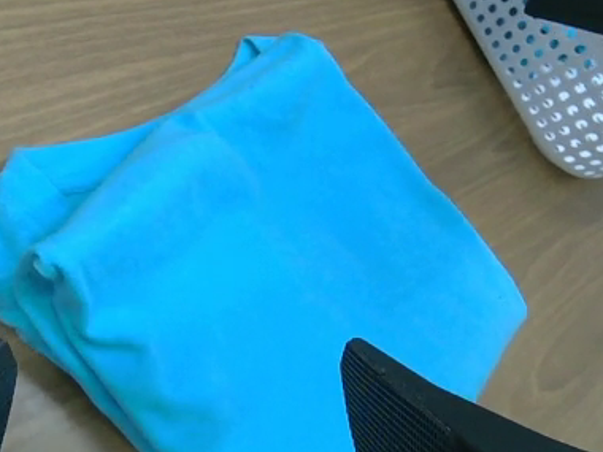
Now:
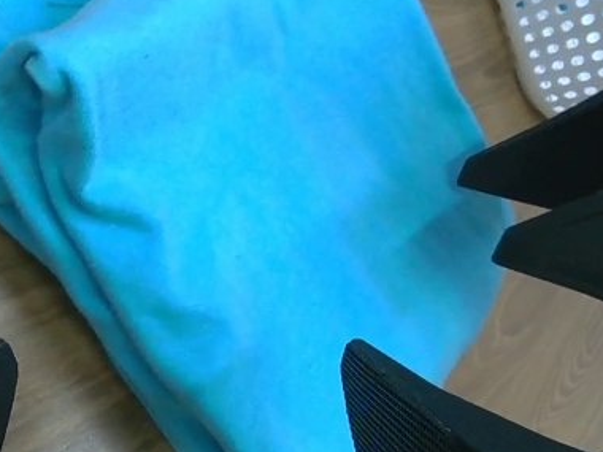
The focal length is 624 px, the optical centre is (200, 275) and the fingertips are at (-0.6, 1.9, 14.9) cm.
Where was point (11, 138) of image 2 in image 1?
[38, 302]
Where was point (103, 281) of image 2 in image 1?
[110, 390]
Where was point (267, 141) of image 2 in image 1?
[241, 264]
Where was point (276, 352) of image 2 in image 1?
[263, 425]
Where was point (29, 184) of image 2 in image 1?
[54, 330]
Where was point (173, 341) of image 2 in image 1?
[167, 427]
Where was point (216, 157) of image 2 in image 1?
[196, 286]
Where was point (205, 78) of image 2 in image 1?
[180, 231]
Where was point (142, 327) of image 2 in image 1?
[142, 420]
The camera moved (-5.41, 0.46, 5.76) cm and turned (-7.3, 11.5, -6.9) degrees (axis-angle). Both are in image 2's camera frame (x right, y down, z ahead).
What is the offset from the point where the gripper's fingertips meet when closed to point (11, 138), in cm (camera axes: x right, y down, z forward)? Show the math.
In image 1: (38, 302)
Lens distortion: small
With the camera's turn undone = (38, 302) rotated by (7.3, -11.5, 6.9) degrees = (-103, 192)
Parallax in x = -103 − 11 = -114 px
Pixels from centre = -103 − 200 = -303 px
Depth = (focal length × move right − pixels from centre × move ahead) ÷ parallax = (624 × (-5.41) − (-303) × 5.76) ÷ (-114) = (-3375.84 − (-1745.28)) ÷ (-114) = -1630.56 ÷ (-114) = 14.3 cm
Right of the camera = (x − centre x) × depth ÷ focal length = (11 − 200) × 14.3 ÷ 624 = -4.3 cm
Down from the camera = (y − centre y) × depth ÷ focal length = (138 − 275) × 14.3 ÷ 624 = -3.1 cm
From the fingertips = (right, down, depth) − fingertips = (-4.3, -3.1, 14.3) − (-0.6, 1.9, 14.9) = (-3.7, -5.0, -0.6) cm
Between the fingers? no
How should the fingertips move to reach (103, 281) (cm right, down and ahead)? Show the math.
In image 1: (110, 390)
Lens distortion: small
With the camera's turn undone = (110, 390) rotated by (7.3, -11.5, 6.9) degrees = (-30, 293)
Parallax in x = -30 − 103 = -133 px
Pixels from centre = -30 − 200 = -230 px
Depth = (focal length × move right − pixels from centre × move ahead) ÷ parallax = (624 × (-5.41) − (-230) × 5.76) ÷ (-133) = (-3375.84 − (-1324.8)) ÷ (-133) = -2051.04 ÷ (-133) = 15.4 cm
Right of the camera = (x − centre x) × depth ÷ focal length = (103 − 200) × 15.4 ÷ 624 = -2.4 cm
Down from the camera = (y − centre y) × depth ÷ focal length = (281 − 275) × 15.4 ÷ 624 = 0.1 cm
From the fingertips = (right, down, depth) − fingertips = (-2.4, 0.1, 15.4) − (-0.6, 1.9, 14.9) = (-1.8, -1.8, 0.5) cm
Between the fingers? no
